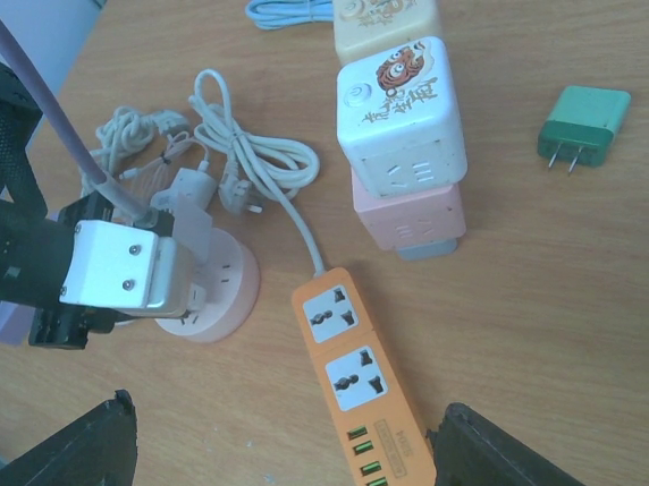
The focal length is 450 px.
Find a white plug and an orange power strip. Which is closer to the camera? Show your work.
White plug: pixel (397, 113), depth ≈ 20.9 cm
Orange power strip: pixel (388, 450), depth ≈ 26.5 cm
Depths: 20.9 < 26.5
Closer to the camera: white plug
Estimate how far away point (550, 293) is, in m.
0.28
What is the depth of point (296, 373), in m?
0.34
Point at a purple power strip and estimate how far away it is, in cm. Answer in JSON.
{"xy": [5, 322], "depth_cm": 48.9}
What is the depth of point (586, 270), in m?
0.28
